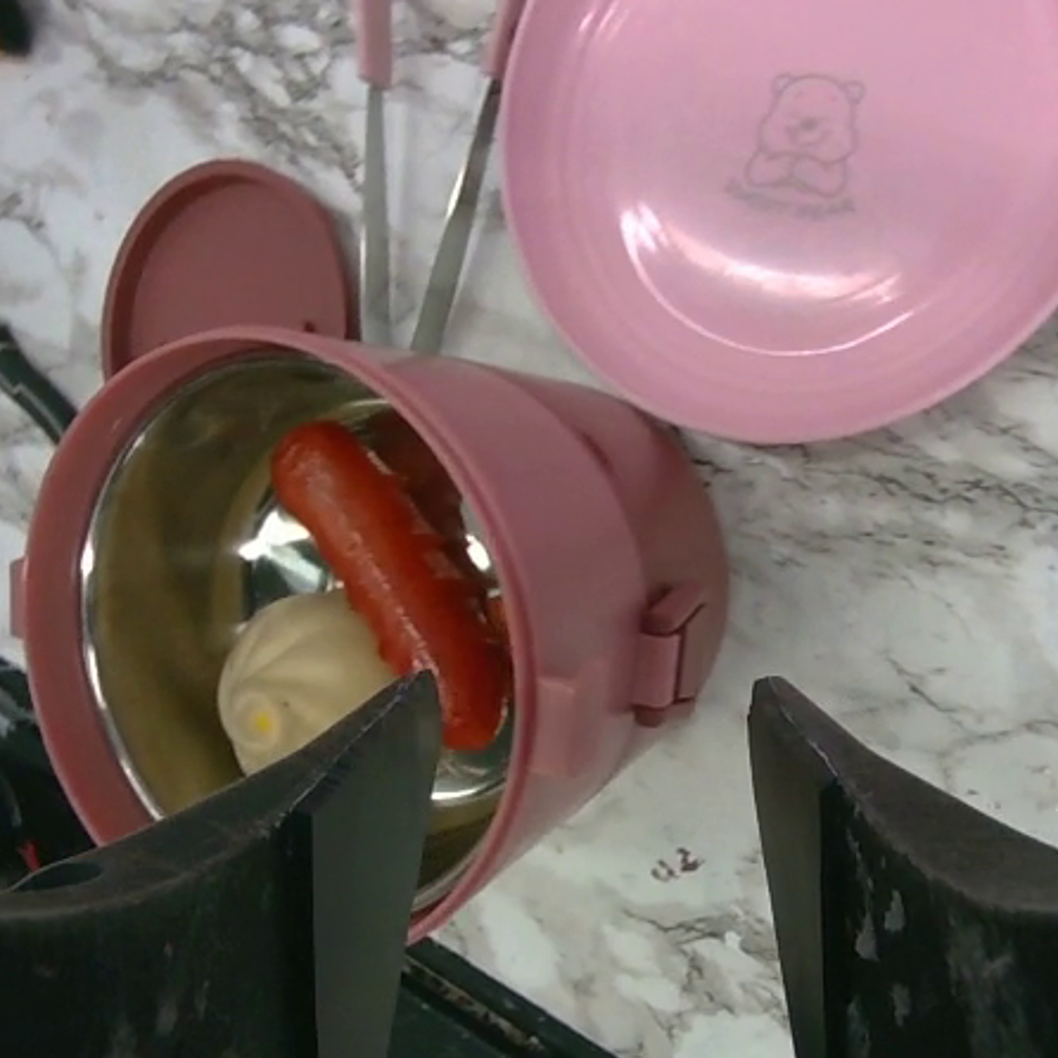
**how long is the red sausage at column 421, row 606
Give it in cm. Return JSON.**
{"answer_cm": 9.0}

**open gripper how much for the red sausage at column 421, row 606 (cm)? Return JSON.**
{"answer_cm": 2.6}

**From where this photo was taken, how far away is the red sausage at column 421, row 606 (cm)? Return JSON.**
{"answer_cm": 23.0}

